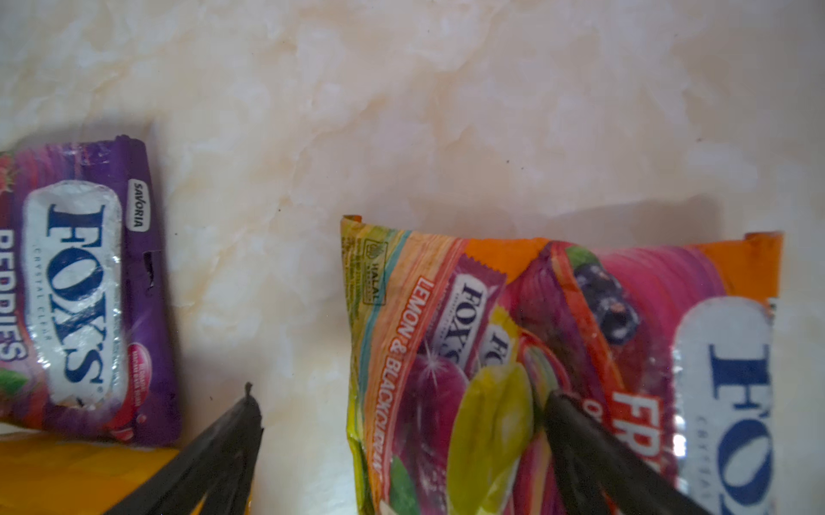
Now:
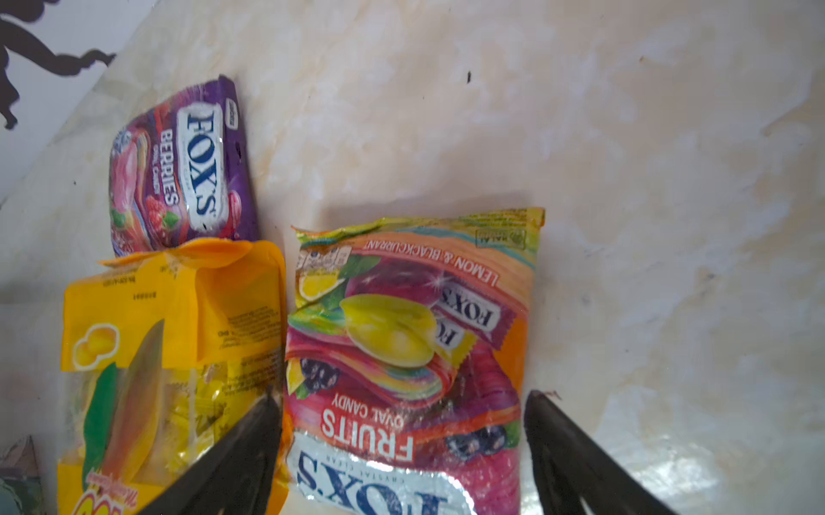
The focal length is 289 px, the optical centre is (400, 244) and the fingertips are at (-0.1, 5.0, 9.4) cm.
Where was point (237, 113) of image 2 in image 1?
[149, 201]
